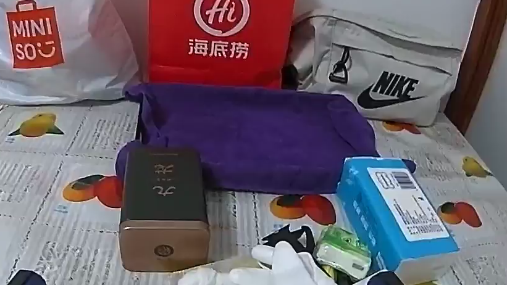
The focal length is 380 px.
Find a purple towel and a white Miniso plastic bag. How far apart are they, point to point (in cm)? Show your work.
Purple towel: pixel (256, 139), depth ≈ 54.7 cm
White Miniso plastic bag: pixel (54, 36), depth ≈ 47.8 cm
Gap in the image plane ≈ 31.9 cm
Depth gap = 54.7 − 47.8 = 6.9 cm
Straight-line distance = √(gap in the image plane² + depth gap²) = √(31.9² + 6.9²) = 32.6 cm
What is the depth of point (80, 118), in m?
0.554
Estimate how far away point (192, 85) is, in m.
0.592
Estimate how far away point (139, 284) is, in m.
0.341
